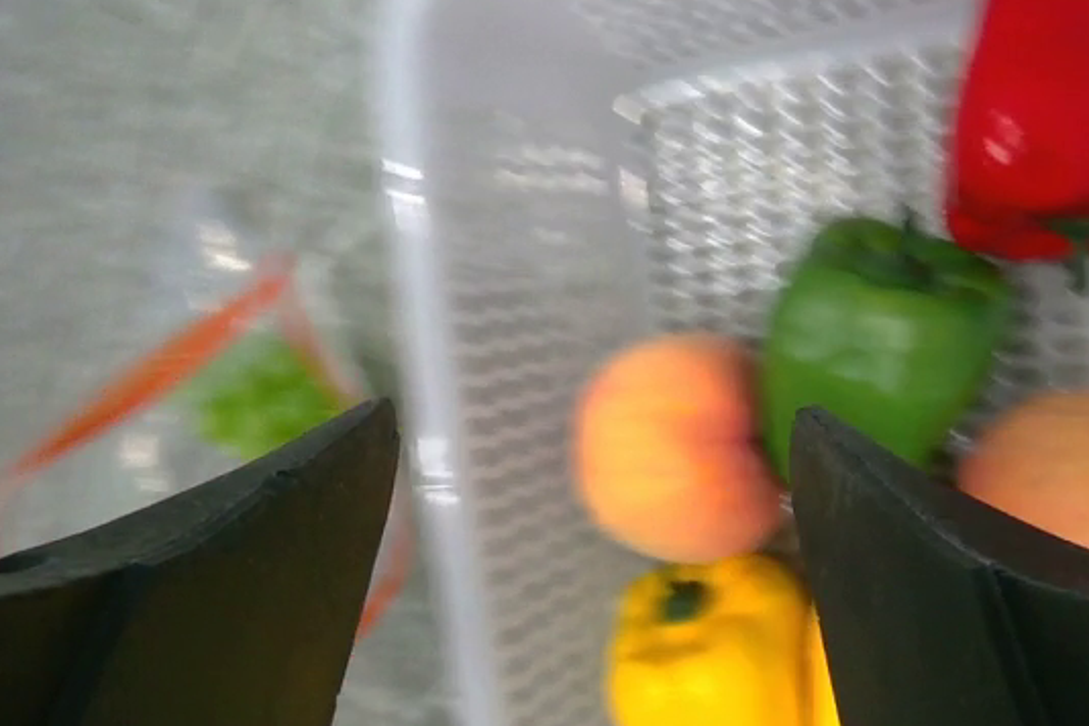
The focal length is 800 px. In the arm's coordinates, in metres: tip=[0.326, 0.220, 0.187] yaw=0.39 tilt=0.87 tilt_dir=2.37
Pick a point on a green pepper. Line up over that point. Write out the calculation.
Green pepper: at (892, 319)
Where the gripper would land: (756, 353)
Error right in the image ~ 0.042 m
Error up in the image ~ 0.014 m
Image right, in the arm's axes = (cos(yaw), sin(yaw)) = (cos(0.39), sin(0.39)) = (0.925, 0.380)
Image up, in the arm's axes = (-sin(yaw), cos(yaw)) = (-0.380, 0.925)
Move = error right * image right + error up * image up = 0.042 * (0.925, 0.380) + 0.014 * (-0.380, 0.925) = (0.034, 0.029) m
Goal = tip + move = (0.326, 0.220) + (0.034, 0.029) = (0.360, 0.249) m
Length of the move = sqrt(0.034**2 + 0.029**2) = 0.045 m
Lined up to begin with (within 0.02 m)? 0.045 >= 0.02, so no
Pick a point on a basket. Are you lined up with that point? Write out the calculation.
Basket: at (673, 58)
Where the gripper would land: (756, 353)
Error right in the image ~ -0.048 m
Error up in the image ~ 0.105 m
Image right, in the arm's axes = (cos(yaw), sin(yaw)) = (cos(0.39), sin(0.39)) = (0.925, 0.380)
Image up, in the arm's axes = (-sin(yaw), cos(yaw)) = (-0.380, 0.925)
Move = error right * image right + error up * image up = -0.048 * (0.925, 0.380) + 0.105 * (-0.380, 0.925) = (-0.084, 0.079) m
Goal = tip + move = (0.326, 0.220) + (-0.084, 0.079) = (0.242, 0.299) m
Length of the move = sqrt((-0.084)**2 + 0.079**2) = 0.115 m
Lined up (within 0.02 m)? 0.115 >= 0.02, so no
